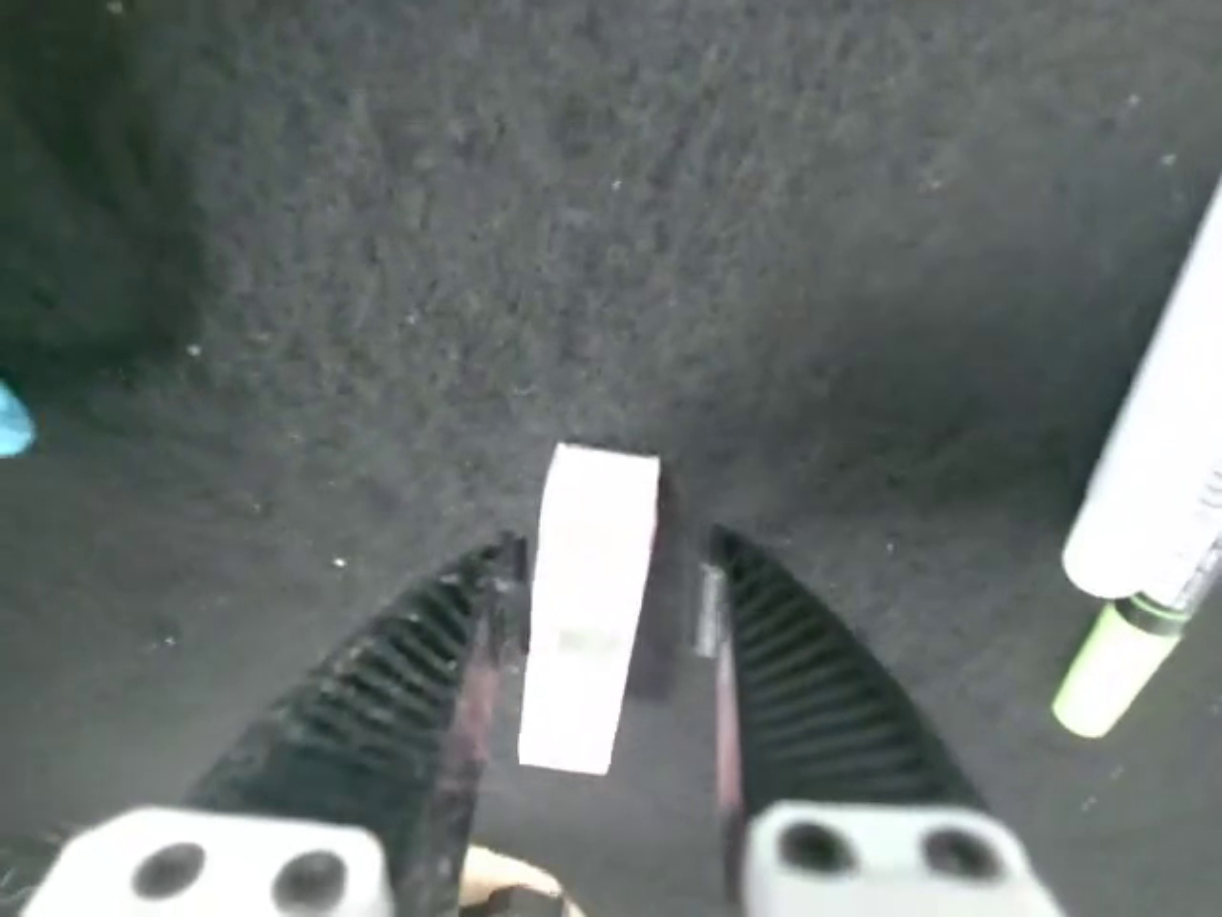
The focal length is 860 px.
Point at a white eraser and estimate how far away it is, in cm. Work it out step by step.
Pixel: (587, 604)
Edge pixels: (531, 602), (639, 618)
Span in pixels = √((639 - 531)² + (618 - 602)²) = 109 px
Physical span ≈ 1.6 cm
Distance = focal length · physical span / span in pixels = 860 · 1.6 / 109 = 12.6 cm
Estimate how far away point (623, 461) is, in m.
0.13
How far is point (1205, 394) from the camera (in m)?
0.10
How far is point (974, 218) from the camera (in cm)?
10.4
